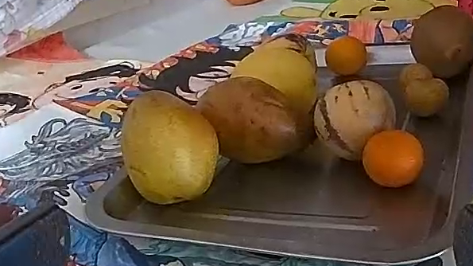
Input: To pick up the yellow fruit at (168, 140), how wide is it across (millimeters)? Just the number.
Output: 55
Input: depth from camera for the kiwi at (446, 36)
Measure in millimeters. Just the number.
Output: 436
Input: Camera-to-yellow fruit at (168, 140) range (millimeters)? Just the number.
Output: 324
